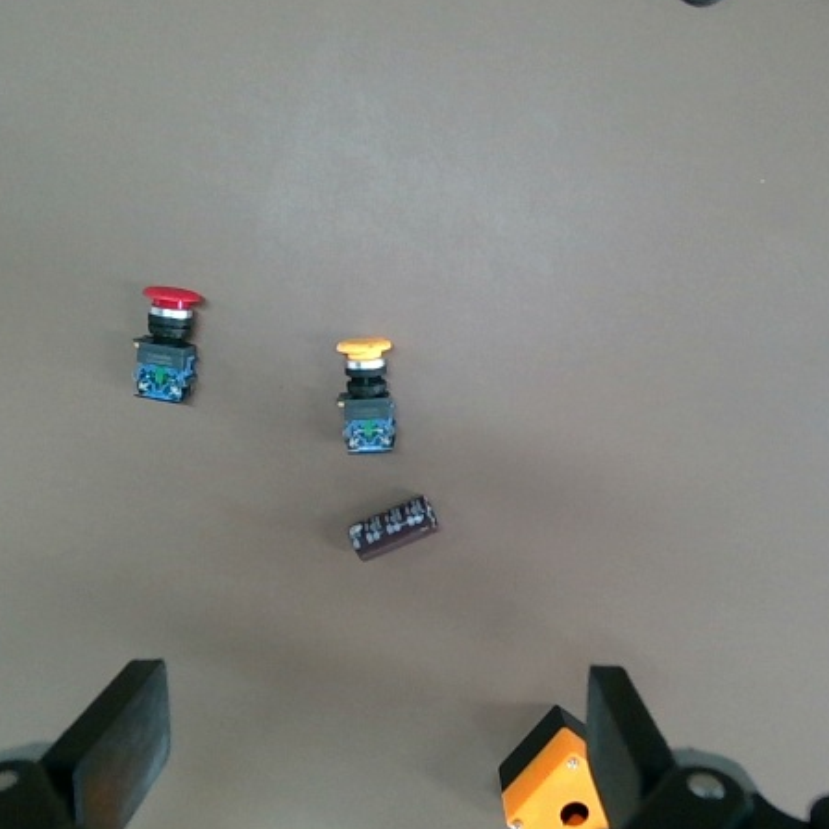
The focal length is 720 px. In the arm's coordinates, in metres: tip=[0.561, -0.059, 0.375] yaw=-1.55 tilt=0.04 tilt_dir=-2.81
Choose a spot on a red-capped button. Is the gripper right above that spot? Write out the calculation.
Red-capped button: pixel (171, 298)
Going straight down, the gripper lands at: (407, 426)
Gap right in the picture ≈ -0.159 m
Gap up in the picture ≈ 0.096 m
Picture right, in the arm's axes = (cos(yaw), sin(yaw)) = (cos(-1.55), sin(-1.55)) = (0.021, -1.000)
Picture up, in the arm's axes = (-sin(yaw), cos(yaw)) = (1.000, 0.021)
Move = gap right × picture right + gap up × picture up = -0.159 × (0.021, -1.000) + 0.096 × (1.000, 0.021) = (0.093, 0.161) m
New position = tip + move = (0.561, -0.059) + (0.093, 0.161) = (0.654, 0.102) m
Length of the move = √(0.093² + 0.161²) = 0.186 m
Lined up (within 0.02 m)? 0.186 ≥ 0.02, so no
